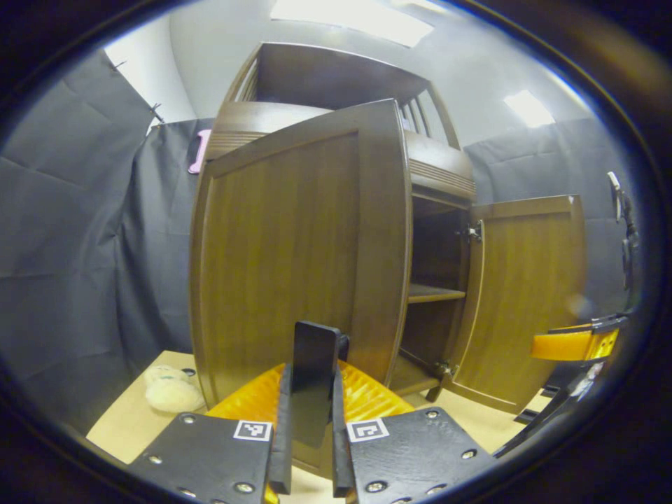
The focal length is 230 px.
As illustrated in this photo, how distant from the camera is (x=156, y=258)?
0.706 metres

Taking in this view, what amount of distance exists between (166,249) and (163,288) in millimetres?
188

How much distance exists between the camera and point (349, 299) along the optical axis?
0.500 feet

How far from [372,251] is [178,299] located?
928 mm

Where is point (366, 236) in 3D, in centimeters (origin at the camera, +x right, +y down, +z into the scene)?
(2.0, -1.1, 14.4)

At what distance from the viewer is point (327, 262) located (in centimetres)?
15.9

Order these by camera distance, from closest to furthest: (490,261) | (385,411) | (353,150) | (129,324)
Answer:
(385,411), (353,150), (490,261), (129,324)

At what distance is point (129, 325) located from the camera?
2.048ft

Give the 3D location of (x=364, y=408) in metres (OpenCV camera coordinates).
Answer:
(0.017, 0.084, 0.082)

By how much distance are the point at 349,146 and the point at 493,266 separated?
0.369 meters

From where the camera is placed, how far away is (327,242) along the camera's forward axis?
0.520 ft

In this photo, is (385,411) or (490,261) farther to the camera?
(490,261)

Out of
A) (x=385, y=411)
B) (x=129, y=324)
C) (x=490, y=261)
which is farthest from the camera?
(x=129, y=324)

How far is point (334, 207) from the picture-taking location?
0.517ft

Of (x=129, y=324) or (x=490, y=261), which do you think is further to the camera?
(x=129, y=324)

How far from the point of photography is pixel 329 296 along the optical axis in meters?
0.159

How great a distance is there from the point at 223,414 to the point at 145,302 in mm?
981

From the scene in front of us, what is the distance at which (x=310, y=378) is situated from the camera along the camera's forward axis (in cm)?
10.9

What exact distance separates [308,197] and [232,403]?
16.3cm

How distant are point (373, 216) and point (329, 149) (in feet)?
0.240

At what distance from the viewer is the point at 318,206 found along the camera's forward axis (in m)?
0.162

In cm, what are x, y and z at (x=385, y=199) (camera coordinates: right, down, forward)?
(3.2, -3.7, 13.6)

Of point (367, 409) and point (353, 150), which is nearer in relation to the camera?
point (367, 409)
